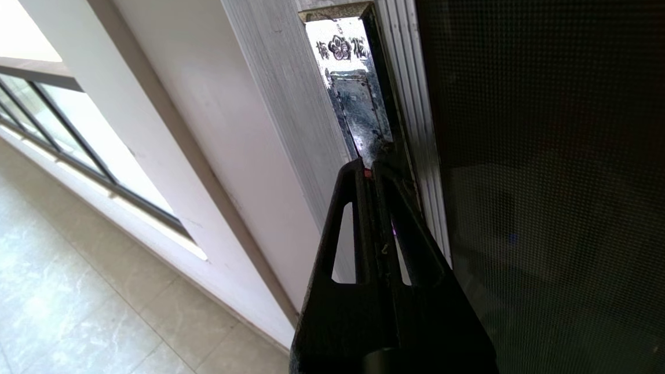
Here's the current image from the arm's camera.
What's the camera depth reading for the spot at (x=196, y=120) in centimeters? No need to be exact. Reply in plain English. -> It's roughly 70 centimetres from the lens.
Distance from camera to the spot at (x=108, y=178) minus distance to the spot at (x=90, y=23): what is it in centimeters? No need to be exact. Reply in plain English. -> Close to 143 centimetres.
Report the depth value at the spot at (x=53, y=234). In centimeters, please. No need to be exact. Reply in plain English. -> About 287 centimetres.
For the log: distance between the spot at (x=196, y=120) and the spot at (x=107, y=339) in centimeters? No need to be exact. Reply in plain English. -> Around 179 centimetres, point to point.
How far apart, point to point, are the spot at (x=53, y=234) and the spot at (x=90, y=23) in centimeters? No need to be exact. Reply in plain English. -> My estimate is 288 centimetres.
